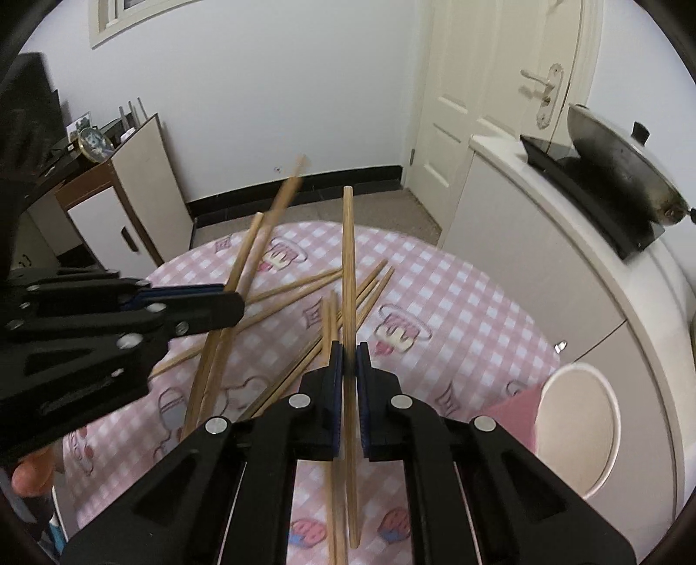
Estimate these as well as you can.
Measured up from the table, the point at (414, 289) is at 0.000 m.
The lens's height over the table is 0.211 m.
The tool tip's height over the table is 0.087 m.
